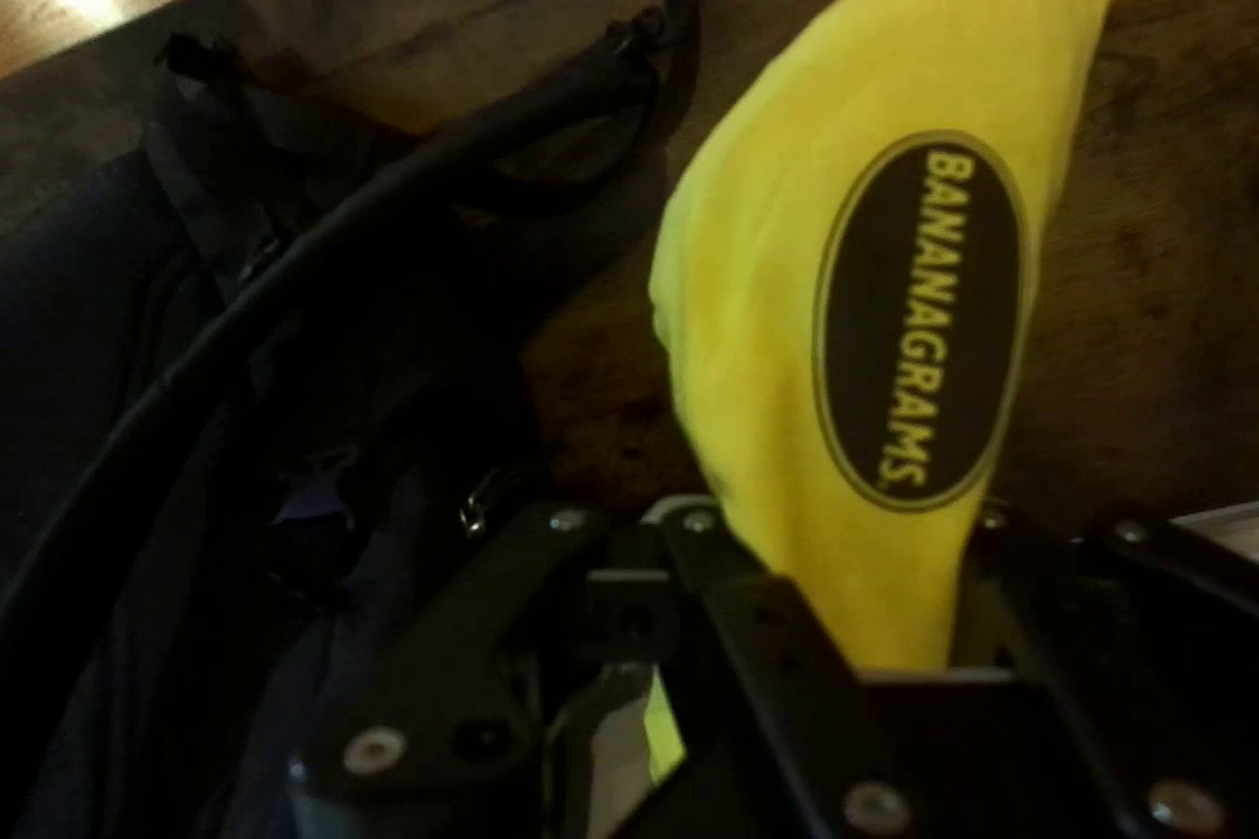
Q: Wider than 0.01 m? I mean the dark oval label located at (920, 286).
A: Yep
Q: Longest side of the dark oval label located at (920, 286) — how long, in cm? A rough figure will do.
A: Approximately 5 cm
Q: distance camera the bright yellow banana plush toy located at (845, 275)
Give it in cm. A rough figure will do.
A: Approximately 11 cm
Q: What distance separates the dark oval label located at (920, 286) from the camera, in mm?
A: Approximately 114 mm
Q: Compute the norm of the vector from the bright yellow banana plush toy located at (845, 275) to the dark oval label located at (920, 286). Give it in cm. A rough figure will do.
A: Approximately 1 cm
